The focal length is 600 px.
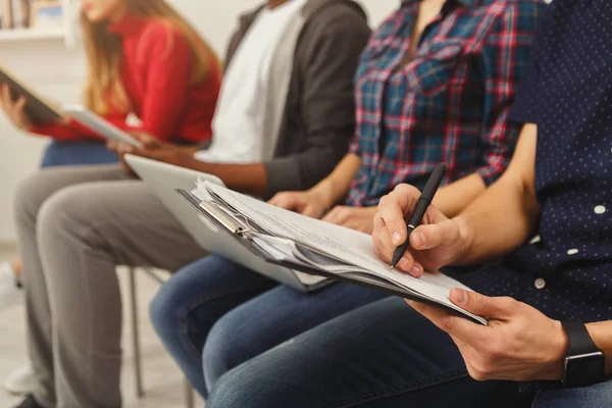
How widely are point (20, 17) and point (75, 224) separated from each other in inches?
67.9

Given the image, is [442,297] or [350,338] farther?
[350,338]

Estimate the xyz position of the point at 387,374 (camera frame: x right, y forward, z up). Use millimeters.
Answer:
(84, 621, -176)

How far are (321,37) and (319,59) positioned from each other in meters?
0.04

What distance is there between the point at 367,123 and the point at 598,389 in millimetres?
604

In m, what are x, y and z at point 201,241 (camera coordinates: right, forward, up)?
(-0.17, 0.99, -0.06)

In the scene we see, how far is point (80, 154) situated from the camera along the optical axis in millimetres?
1637

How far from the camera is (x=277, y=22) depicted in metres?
1.25

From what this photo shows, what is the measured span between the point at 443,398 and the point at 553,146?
0.32 meters

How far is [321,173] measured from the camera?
112 cm

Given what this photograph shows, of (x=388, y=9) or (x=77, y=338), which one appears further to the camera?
(x=388, y=9)

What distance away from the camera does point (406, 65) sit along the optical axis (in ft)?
3.14

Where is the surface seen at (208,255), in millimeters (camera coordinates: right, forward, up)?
(-180, 1112, -95)

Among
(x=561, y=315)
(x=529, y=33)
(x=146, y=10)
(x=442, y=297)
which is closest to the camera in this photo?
(x=442, y=297)

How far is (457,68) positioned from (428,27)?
10 cm

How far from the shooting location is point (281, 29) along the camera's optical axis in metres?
1.21

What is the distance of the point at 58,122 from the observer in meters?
1.53

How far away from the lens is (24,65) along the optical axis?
8.26ft

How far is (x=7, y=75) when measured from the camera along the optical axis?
1342mm

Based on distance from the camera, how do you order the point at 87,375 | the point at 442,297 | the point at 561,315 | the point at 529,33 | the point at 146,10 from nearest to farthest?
1. the point at 442,297
2. the point at 561,315
3. the point at 529,33
4. the point at 87,375
5. the point at 146,10

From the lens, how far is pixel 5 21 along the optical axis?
7.97 ft

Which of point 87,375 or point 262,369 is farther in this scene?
point 87,375

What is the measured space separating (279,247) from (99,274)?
2.48 feet
